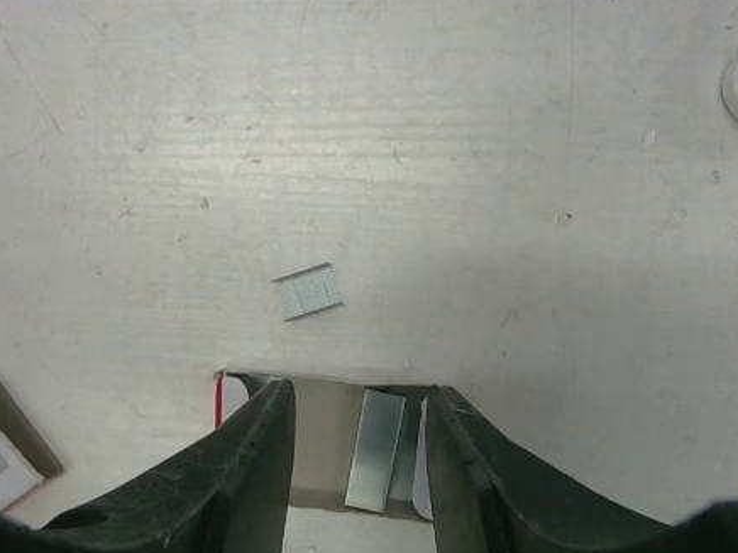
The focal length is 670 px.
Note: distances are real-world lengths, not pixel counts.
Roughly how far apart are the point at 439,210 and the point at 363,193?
0.074ft

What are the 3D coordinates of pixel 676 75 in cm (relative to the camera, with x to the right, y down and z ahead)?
(8.6, -5.6, 18.7)

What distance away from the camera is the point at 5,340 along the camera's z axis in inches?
8.18

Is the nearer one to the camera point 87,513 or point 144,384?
point 87,513

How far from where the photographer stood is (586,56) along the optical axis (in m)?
0.189

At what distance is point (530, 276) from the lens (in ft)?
0.634

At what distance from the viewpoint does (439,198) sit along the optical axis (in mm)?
194

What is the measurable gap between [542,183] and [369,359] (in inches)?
2.81

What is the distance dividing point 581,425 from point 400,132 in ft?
0.331

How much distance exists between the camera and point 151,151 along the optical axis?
0.658 ft

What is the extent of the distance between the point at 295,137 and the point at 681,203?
0.112 metres

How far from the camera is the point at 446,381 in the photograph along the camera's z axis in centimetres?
19.7

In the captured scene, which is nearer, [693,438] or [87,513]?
[87,513]

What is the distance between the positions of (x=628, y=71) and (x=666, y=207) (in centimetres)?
3.9

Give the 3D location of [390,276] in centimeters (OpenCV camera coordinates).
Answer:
(0.6, 0.0, 19.7)

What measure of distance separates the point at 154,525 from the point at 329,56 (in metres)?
0.155

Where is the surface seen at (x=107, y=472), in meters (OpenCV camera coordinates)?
(-0.083, 0.062, 0.207)

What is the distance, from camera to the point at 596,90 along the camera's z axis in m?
0.189

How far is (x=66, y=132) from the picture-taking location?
202 mm

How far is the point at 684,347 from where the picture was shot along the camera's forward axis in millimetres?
191
